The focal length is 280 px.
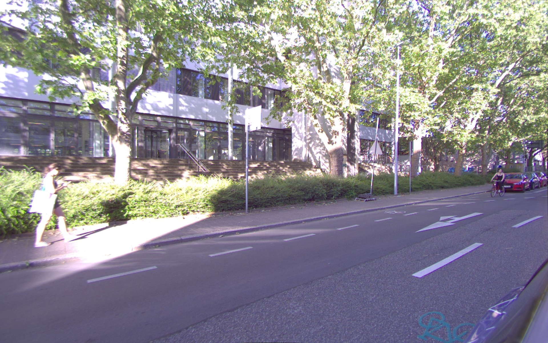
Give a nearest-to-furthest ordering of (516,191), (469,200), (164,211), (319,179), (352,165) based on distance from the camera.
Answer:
(164,211) < (319,179) < (469,200) < (516,191) < (352,165)

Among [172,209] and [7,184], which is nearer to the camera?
[7,184]

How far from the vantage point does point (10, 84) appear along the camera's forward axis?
15.7m

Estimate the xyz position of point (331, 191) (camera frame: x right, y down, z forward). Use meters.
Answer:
(2.82, 1.00, 13.01)

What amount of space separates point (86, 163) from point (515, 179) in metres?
27.6

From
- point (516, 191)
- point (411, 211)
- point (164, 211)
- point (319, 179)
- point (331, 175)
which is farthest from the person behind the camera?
point (516, 191)

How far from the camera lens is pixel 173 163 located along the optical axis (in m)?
16.7

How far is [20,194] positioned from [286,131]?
30.0 meters

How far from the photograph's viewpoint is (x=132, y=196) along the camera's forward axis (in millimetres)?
7935

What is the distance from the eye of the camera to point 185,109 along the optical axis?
72.1ft

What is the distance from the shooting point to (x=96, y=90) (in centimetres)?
713

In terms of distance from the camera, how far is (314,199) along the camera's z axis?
1251 cm

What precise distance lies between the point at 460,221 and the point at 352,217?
10.1ft

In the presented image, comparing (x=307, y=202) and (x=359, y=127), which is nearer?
(x=307, y=202)

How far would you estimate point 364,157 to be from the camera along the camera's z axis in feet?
115

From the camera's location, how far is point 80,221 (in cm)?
690

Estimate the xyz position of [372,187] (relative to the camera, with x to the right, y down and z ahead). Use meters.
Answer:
(5.26, 0.96, 14.55)

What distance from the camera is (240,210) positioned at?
32.4 ft

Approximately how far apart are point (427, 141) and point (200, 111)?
49.4 meters

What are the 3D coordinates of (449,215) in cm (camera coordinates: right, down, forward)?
(598, 152, 948)

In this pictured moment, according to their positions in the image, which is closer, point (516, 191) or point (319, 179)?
point (319, 179)

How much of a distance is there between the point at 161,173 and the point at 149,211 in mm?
7358

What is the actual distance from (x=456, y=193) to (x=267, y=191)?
13510 millimetres
